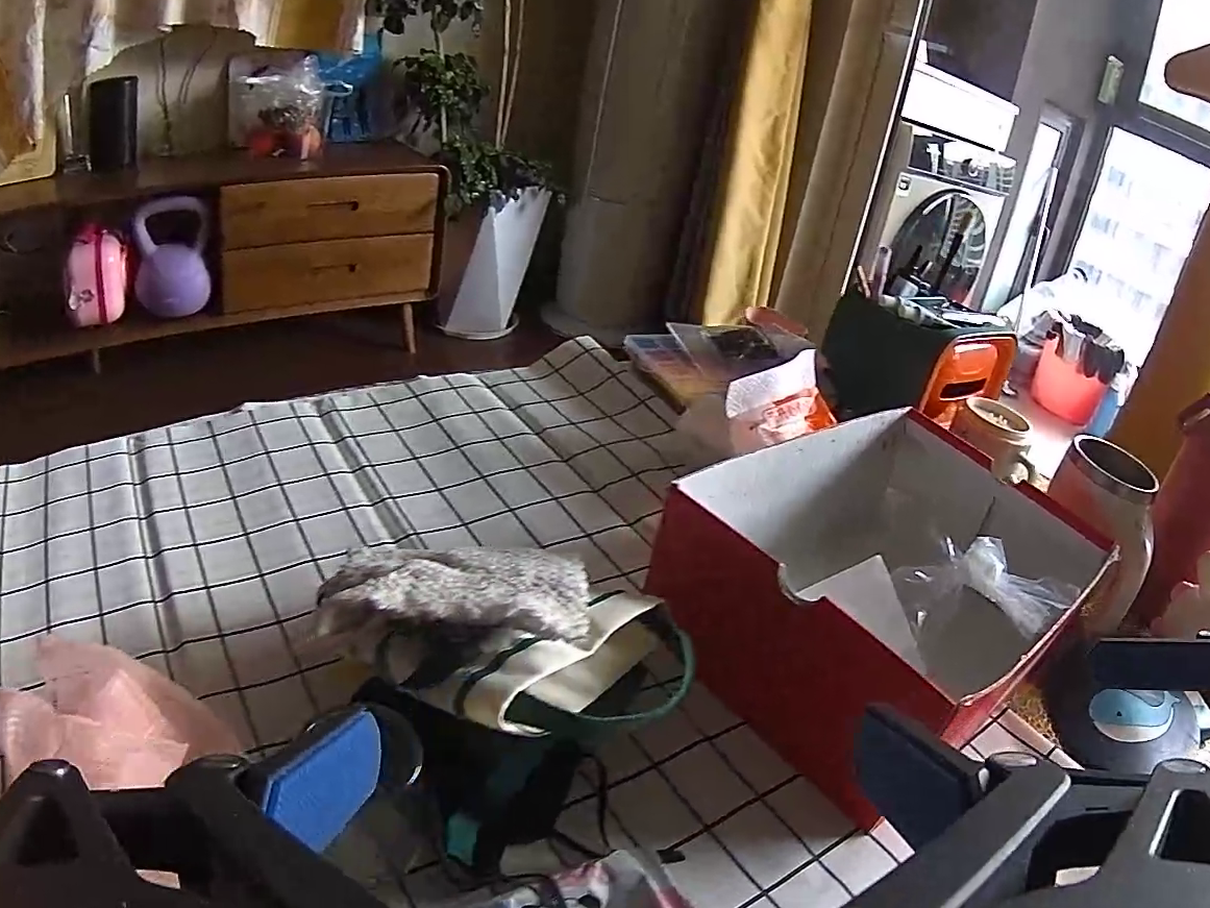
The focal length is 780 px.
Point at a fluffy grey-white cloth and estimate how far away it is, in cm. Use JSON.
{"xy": [467, 596], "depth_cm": 32.7}
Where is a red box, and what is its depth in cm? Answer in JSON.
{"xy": [780, 630], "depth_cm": 39.4}
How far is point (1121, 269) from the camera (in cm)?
242.3
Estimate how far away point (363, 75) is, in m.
1.540
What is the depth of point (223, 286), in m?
1.414
